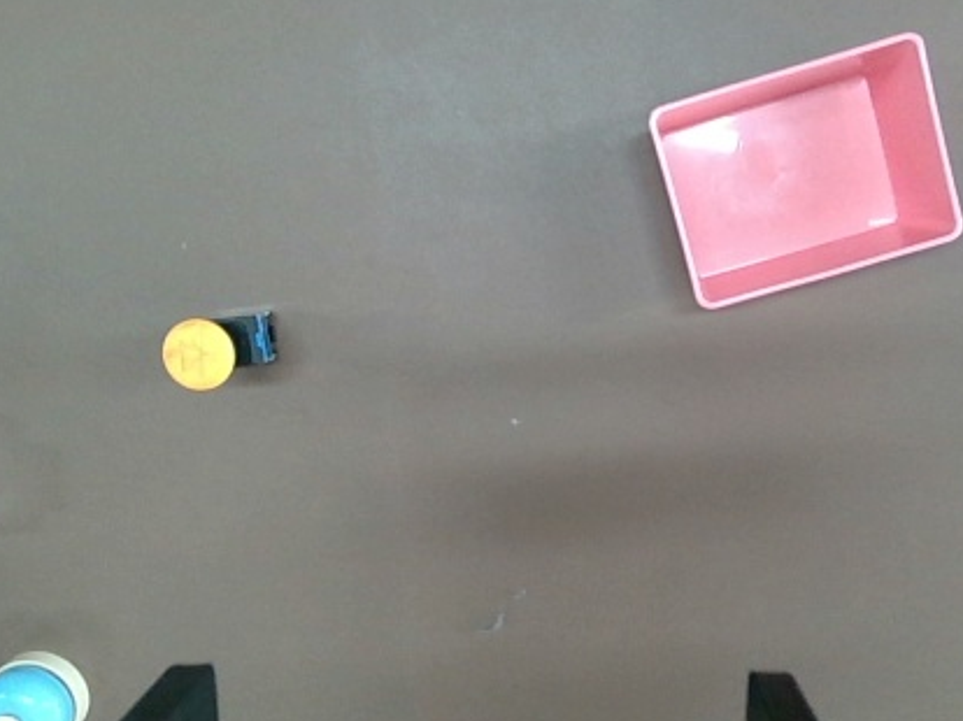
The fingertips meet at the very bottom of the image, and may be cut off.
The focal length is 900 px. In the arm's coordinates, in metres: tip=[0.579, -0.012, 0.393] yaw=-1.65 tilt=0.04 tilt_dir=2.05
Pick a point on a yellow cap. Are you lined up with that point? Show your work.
Yellow cap: at (196, 350)
Spot straight below the gripper: (550, 373)
Gap right in the image ~ -0.188 m
Gap up in the image ~ 0.026 m
Image right, in the arm's axes = (cos(yaw), sin(yaw)) = (cos(-1.65), sin(-1.65)) = (-0.079, -0.997)
Image up, in the arm's axes = (-sin(yaw), cos(yaw)) = (0.997, -0.079)
Move = gap right * image right + gap up * image up = -0.188 * (-0.079, -0.997) + 0.026 * (0.997, -0.079) = (0.041, 0.185) m
Target = tip + move = (0.579, -0.012) + (0.041, 0.185) = (0.620, 0.173) m
Distance to move = sqrt(0.041**2 + 0.185**2) = 0.189 m
Lined up (within 0.02 m)? 0.189 >= 0.02, so no
